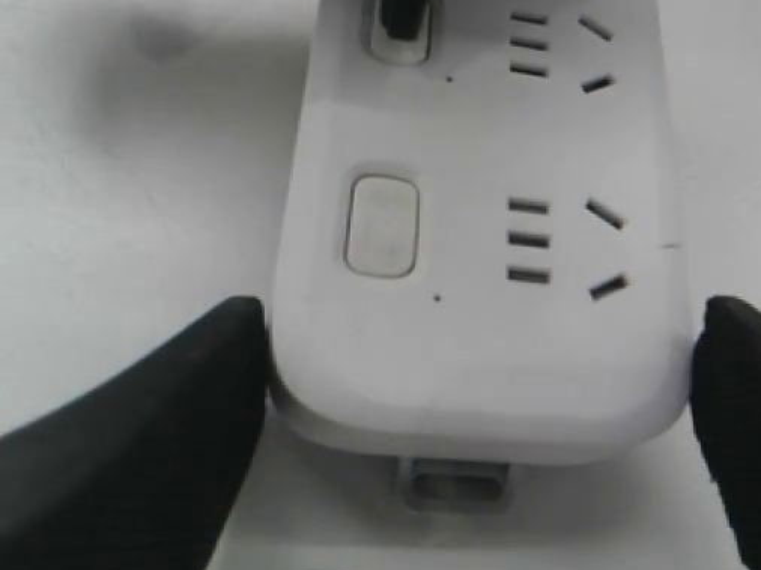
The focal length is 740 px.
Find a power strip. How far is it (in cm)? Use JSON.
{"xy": [483, 306], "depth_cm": 11.9}
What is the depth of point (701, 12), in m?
0.21
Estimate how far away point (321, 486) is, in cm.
13.2
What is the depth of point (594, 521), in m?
0.14
